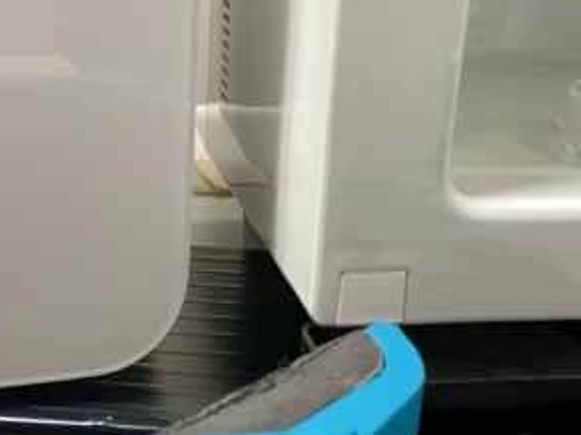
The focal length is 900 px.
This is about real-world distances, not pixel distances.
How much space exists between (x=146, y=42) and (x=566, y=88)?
0.897 ft

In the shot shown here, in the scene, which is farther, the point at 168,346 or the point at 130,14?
the point at 168,346

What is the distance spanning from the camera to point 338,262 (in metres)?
0.238

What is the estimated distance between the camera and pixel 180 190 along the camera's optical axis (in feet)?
0.860

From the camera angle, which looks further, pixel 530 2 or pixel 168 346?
pixel 530 2

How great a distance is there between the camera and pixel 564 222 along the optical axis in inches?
9.49

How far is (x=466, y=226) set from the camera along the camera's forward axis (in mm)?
238

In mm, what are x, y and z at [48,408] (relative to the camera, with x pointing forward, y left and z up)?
(275, 75, -59)

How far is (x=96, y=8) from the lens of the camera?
23.7 centimetres

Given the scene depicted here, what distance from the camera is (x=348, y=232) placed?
0.235m

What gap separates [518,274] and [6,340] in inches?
5.90

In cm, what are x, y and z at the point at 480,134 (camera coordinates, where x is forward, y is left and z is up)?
(32.8, -6.8, 3.0)

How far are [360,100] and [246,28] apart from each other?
101mm

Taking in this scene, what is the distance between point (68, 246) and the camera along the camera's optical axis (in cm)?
26.0

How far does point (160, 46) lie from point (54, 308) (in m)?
0.085

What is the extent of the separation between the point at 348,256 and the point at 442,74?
0.171 feet

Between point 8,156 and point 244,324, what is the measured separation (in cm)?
11.7

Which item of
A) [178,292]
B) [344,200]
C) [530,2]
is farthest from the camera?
[530,2]

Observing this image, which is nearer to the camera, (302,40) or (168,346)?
(302,40)

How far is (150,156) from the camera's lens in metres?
0.255

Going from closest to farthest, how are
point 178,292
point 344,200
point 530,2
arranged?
point 344,200
point 178,292
point 530,2

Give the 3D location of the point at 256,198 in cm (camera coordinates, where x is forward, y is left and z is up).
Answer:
(29.9, 1.1, 0.6)

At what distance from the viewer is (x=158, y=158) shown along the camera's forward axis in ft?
0.840
